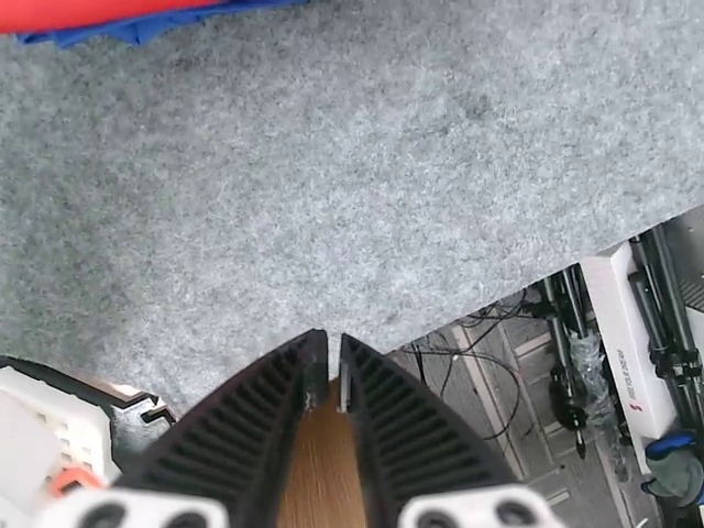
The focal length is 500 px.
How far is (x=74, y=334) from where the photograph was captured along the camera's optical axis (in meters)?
0.243

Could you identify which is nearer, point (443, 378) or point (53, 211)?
point (53, 211)

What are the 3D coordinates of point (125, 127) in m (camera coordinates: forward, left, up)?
(0.217, 0.096, 0.058)

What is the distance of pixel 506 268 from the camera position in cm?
27.1

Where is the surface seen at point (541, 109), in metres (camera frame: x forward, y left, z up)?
(0.246, -0.095, 0.074)

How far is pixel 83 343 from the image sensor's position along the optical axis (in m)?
0.245

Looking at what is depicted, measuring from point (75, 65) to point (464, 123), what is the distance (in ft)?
0.569

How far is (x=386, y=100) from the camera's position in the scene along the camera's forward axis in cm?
23.2

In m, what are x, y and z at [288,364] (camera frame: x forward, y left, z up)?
(0.117, 0.014, -0.024)

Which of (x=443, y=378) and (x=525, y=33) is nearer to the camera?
(x=525, y=33)

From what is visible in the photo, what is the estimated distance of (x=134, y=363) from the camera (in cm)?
25.3

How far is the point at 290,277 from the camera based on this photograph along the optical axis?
0.827ft

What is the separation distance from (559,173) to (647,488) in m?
1.214

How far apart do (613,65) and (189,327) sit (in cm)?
24.6

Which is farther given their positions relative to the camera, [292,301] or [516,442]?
[516,442]

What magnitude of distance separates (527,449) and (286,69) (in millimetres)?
1268

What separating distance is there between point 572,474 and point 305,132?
4.527 ft

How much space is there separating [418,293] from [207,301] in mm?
110

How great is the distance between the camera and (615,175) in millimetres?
264

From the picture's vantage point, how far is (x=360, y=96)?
0.230 metres

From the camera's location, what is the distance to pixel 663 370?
0.993 metres
